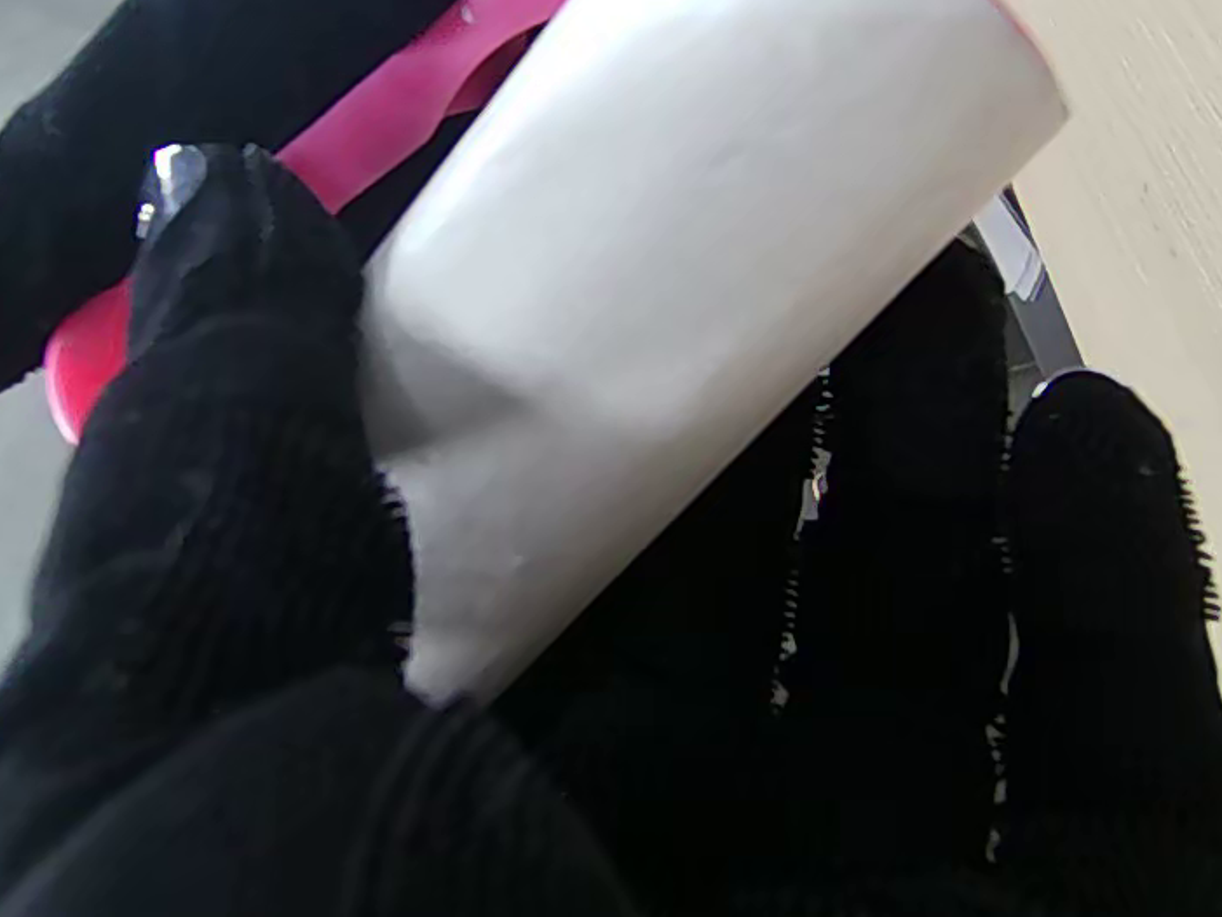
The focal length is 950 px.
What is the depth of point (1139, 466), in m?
0.109
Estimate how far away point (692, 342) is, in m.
0.093
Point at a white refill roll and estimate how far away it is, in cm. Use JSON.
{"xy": [776, 105], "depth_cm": 8.5}
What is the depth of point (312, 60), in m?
0.136
